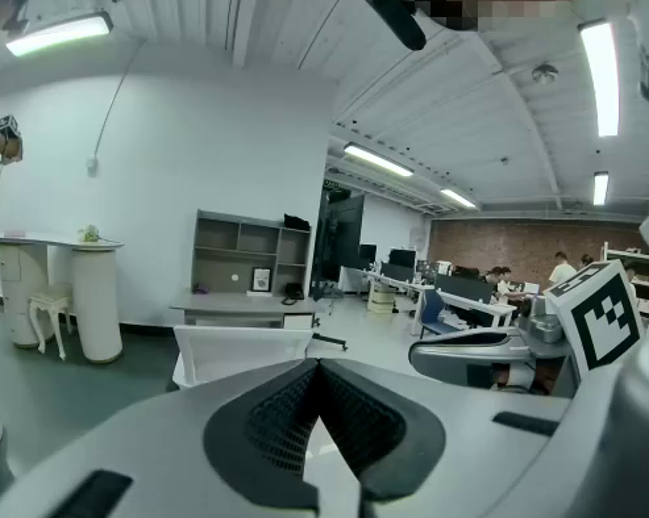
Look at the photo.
From the camera, how far is the grey desk located at column 240, row 310, in centimeters?
The camera is 117 cm from the grey desk located at column 240, row 310.
Tell me the distance from the viewpoint to the surface at column 163, row 130. I need it in centimeters.
The surface at column 163, row 130 sits about 114 cm away.
What is the Euclidean distance between the grey desk located at column 240, row 310 and the surface at column 389, row 164, in centimeters?
Straight line: 279 cm.
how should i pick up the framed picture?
grip it gently by the sides of the frame and keep off the front.
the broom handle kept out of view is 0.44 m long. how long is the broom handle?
the broom handle is 0.44 m long.
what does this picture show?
it's a wide-angle view of an office or workshop with white walls, desks, monitors and a few people at the back, with a dark gripper in the foreground.
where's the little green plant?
on top of the white counter at the left
